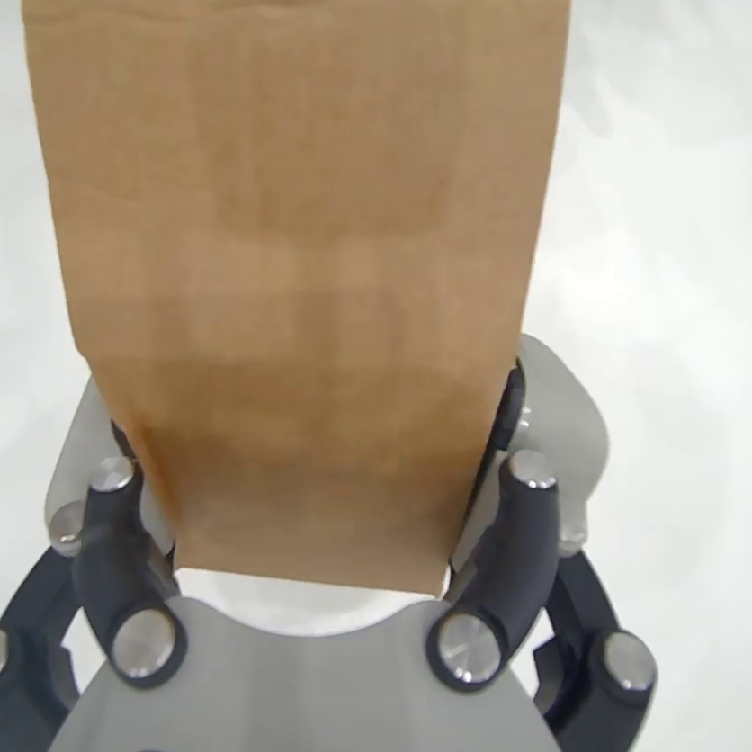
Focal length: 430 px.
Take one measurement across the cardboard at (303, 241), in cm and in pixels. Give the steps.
True size ≈ 8.1 cm
Edge pixels: (58, 241), (534, 241)
Apparent size = 534 - 58 = 476 px
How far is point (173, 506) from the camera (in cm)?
10.3
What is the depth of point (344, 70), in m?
0.062
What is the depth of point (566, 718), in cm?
6.0
